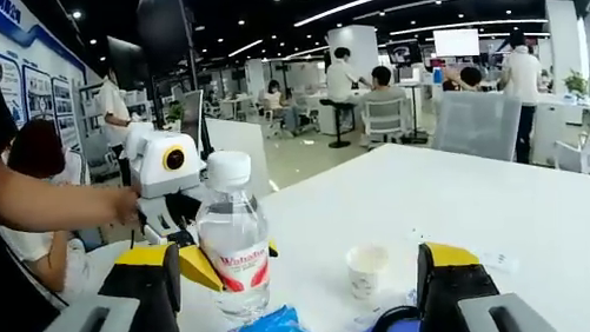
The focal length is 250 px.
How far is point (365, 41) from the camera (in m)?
5.556
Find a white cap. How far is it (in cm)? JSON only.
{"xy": [229, 167], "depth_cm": 16.6}
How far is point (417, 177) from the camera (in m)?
0.800
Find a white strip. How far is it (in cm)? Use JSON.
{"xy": [340, 8], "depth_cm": 478.6}
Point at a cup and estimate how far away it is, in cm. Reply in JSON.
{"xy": [368, 260], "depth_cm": 37.3}
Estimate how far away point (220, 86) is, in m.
5.587
